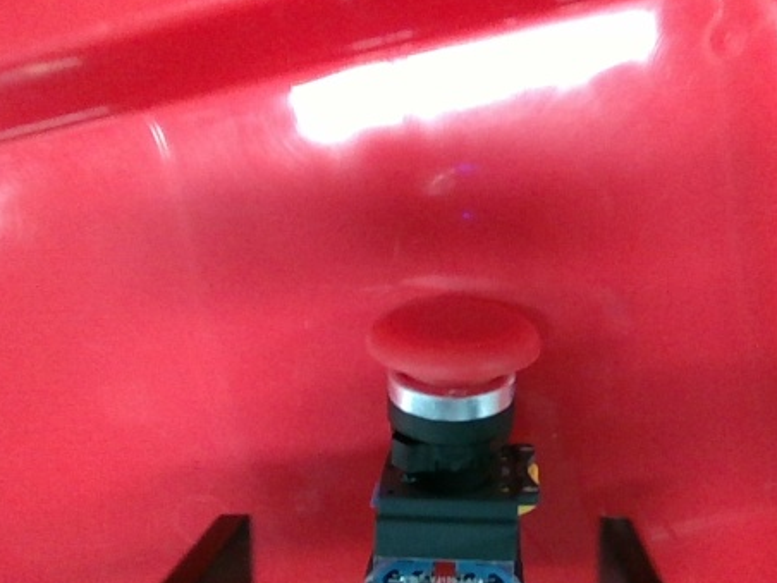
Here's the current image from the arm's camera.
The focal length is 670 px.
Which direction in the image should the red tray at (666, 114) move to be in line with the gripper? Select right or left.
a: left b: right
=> a: left
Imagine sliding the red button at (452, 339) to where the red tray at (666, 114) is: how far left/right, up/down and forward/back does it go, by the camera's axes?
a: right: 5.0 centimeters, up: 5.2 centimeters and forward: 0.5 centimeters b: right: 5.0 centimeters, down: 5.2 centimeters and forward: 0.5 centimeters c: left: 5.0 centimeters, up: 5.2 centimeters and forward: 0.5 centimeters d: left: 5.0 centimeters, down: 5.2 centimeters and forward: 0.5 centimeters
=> a: right: 5.0 centimeters, up: 5.2 centimeters and forward: 0.5 centimeters
